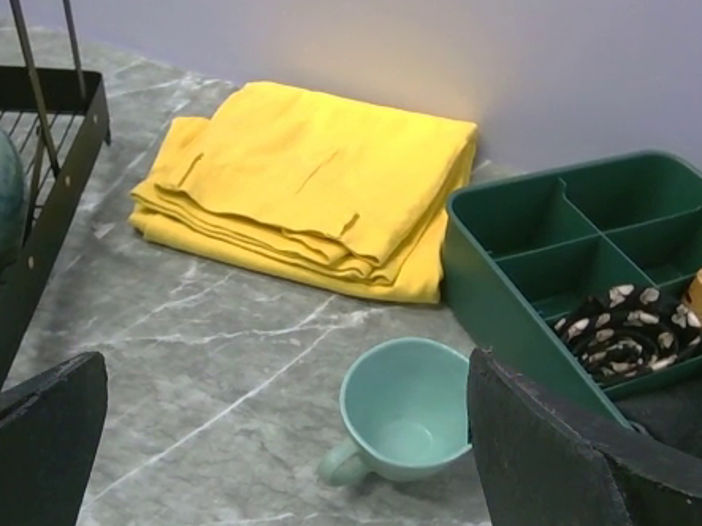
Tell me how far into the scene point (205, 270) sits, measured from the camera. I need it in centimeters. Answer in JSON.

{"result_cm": 51.1}

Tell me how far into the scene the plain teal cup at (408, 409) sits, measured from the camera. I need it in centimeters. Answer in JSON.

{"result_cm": 41.6}

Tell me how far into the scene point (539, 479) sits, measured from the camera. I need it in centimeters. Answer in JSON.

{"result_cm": 10.2}

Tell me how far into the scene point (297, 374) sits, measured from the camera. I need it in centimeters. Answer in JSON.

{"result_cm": 44.6}

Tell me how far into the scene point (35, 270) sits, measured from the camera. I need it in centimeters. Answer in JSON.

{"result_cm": 43.6}

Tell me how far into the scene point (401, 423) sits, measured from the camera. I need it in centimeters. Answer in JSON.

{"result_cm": 41.6}

